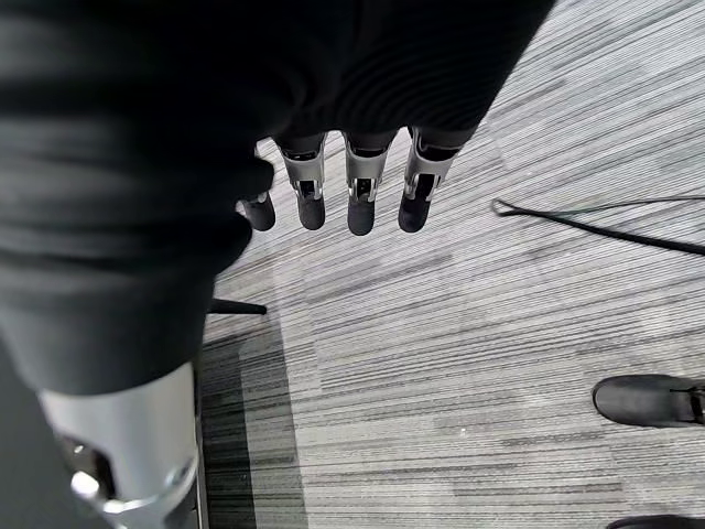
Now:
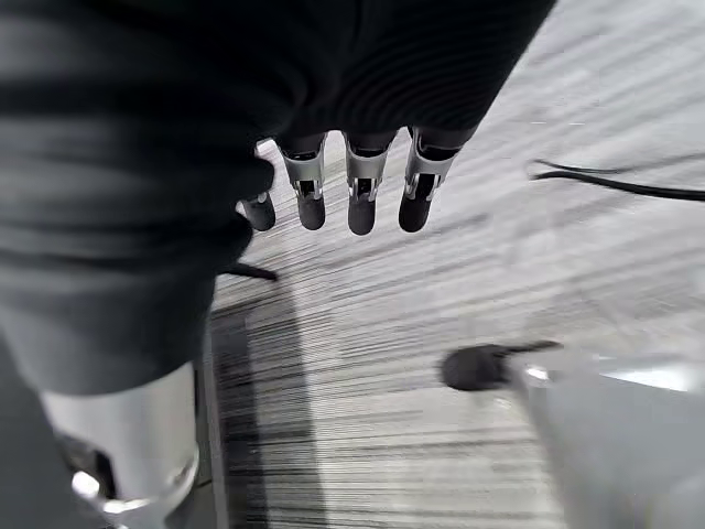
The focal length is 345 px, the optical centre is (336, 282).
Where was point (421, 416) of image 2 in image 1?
[393, 443]
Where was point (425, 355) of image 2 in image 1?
[397, 386]
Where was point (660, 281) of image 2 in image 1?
[599, 322]
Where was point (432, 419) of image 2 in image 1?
[403, 447]
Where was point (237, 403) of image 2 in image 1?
[228, 430]
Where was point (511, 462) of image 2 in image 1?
[473, 488]
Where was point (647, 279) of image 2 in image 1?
[587, 320]
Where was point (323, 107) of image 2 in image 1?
on the gripper
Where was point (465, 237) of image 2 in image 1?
[430, 278]
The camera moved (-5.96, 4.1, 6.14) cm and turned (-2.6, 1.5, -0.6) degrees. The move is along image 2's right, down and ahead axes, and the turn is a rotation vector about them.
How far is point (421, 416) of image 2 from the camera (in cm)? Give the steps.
In image 1: (393, 443)
Lens distortion: small
Without the rotation = (393, 443) rotated by (2.6, -1.5, 0.6) degrees = (381, 424)
Parallax in x = 381 - 421 = -40 px
Pixels from centre = 381 - 336 = 45 px
Depth = (focal length * move right - pixels from centre * move ahead) / parallax = (345 * (-5.96) - 45 * 6.14) / (-40) = (-2056.2 - 276.3) / (-40) = -2332.5 / (-40) = 58.3 cm
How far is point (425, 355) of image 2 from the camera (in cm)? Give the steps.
In image 1: (397, 386)
Lens distortion: small
Without the rotation = (397, 386) rotated by (2.6, -1.5, 0.6) degrees = (386, 369)
Parallax in x = 386 - 425 = -39 px
Pixels from centre = 386 - 336 = 50 px
Depth = (focal length * move right - pixels from centre * move ahead) / parallax = (345 * (-5.96) - 50 * 6.14) / (-39) = (-2056.2 - 307) / (-39) = -2363.2 / (-39) = 60.6 cm
